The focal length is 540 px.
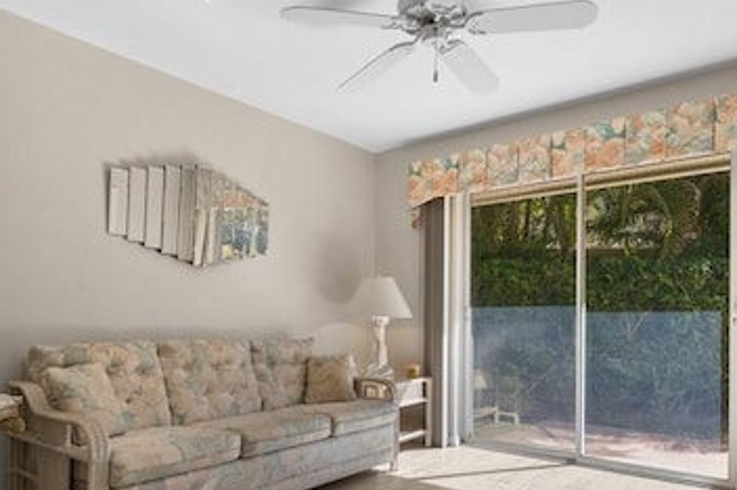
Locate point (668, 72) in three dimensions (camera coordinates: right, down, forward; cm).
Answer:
(180, -101, 338)

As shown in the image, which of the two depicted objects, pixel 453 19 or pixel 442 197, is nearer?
pixel 453 19

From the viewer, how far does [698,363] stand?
332 centimetres

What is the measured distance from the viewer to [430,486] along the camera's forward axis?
3.14m

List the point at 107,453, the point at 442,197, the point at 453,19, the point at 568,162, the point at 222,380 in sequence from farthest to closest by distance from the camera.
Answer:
the point at 442,197
the point at 568,162
the point at 222,380
the point at 453,19
the point at 107,453

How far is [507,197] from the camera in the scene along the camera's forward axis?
4.39 m

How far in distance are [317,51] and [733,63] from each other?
2.41 m

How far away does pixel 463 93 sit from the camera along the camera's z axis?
12.2 ft

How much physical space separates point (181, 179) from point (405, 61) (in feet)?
5.04

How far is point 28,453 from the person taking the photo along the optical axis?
2.47 m

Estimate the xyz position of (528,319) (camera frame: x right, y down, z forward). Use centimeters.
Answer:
(125, 60, 413)

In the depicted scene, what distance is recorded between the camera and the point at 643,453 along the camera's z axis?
11.4ft

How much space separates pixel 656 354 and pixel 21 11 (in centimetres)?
412

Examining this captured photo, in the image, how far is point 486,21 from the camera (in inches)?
91.4

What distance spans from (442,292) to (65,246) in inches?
105

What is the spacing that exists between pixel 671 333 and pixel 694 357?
0.64 feet

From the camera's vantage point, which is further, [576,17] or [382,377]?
[382,377]

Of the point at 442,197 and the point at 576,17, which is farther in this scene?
the point at 442,197

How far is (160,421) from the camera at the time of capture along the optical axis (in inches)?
109

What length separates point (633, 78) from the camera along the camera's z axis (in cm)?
347

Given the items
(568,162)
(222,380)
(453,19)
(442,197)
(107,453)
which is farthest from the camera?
(442,197)

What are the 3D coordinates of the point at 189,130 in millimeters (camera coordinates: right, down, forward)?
(-1136, -697, 3598)

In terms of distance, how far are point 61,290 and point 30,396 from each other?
0.70 metres
